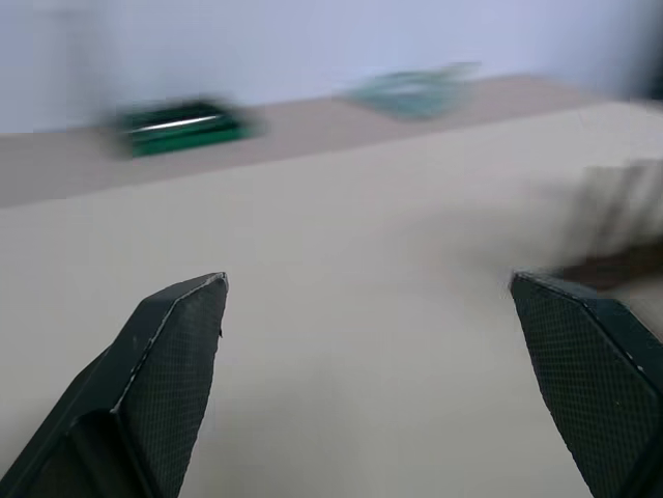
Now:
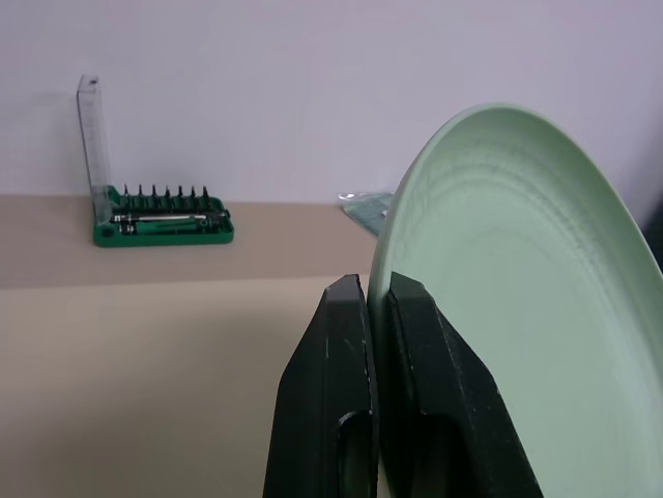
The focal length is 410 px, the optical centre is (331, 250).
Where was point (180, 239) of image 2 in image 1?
[207, 141]
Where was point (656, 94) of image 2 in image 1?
out of view
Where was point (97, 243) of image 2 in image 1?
[129, 155]
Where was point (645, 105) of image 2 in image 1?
out of view
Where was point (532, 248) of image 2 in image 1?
out of view
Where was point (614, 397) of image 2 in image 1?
out of view
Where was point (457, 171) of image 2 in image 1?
out of view
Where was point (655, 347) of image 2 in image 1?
out of view
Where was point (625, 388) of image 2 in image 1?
out of view
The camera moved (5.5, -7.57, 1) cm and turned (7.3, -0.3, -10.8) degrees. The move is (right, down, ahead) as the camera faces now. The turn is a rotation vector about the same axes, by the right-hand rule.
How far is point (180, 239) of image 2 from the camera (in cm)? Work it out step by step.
In image 1: (207, 141)
Lens distortion: small
Without the rotation = (207, 141) rotated by (-7.3, 0.3, 10.8) degrees = (230, 175)
Parallax in y = 175 − 239 = -64 px
Pixels from centre = 175 − 250 = -75 px
Depth = (focal length × move down − pixels from centre × move ahead) / parallax = (410 × (-7.57) − (-75) × 1) / (-64) = (-3103.7 − (-75)) / (-64) = -3028.7 / (-64) = 47.3 cm
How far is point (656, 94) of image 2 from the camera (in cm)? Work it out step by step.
In image 1: out of view, so can't triangulate
Depth by eye ≈ 81.9 cm
